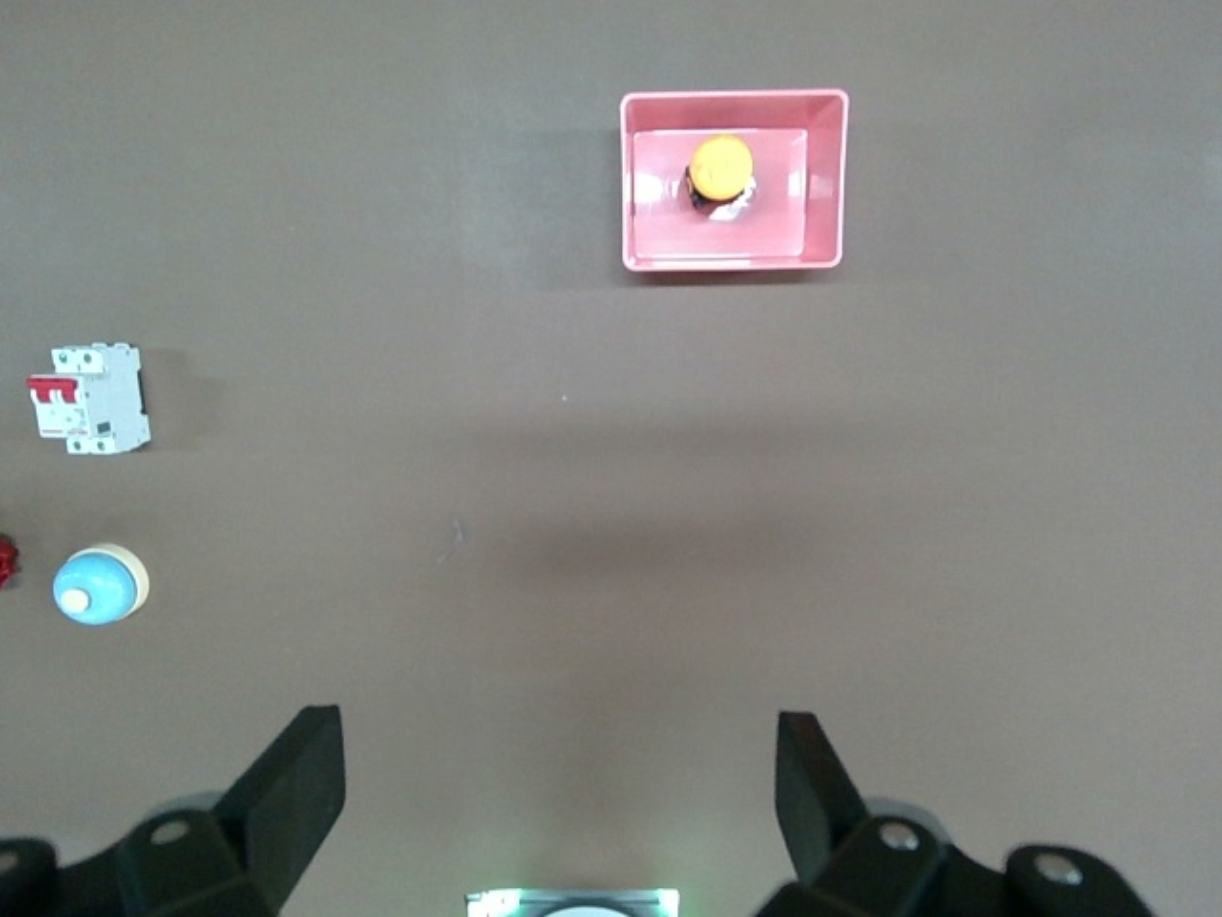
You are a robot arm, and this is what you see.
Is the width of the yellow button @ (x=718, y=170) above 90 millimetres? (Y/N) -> N
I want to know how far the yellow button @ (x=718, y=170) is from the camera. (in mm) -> Depth: 459 millimetres.
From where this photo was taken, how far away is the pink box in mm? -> The pink box sits about 545 millimetres away.
